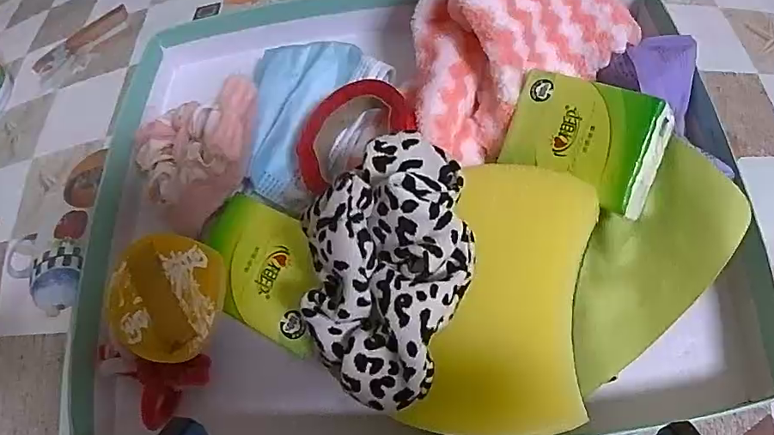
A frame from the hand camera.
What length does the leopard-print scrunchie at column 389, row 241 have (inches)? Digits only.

3.7

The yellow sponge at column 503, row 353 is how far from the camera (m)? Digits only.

0.170

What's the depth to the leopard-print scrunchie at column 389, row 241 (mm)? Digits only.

160

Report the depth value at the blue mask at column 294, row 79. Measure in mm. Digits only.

243

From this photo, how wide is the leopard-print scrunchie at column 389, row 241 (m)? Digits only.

0.049

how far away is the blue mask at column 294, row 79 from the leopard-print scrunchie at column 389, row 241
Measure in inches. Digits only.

5.1

